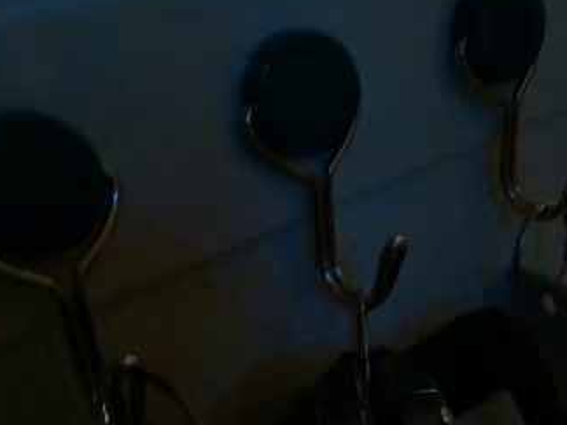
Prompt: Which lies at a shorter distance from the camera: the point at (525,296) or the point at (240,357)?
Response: the point at (240,357)

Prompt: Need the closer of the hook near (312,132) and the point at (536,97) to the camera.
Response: the hook near (312,132)

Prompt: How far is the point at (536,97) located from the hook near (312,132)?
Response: approx. 5.2 cm

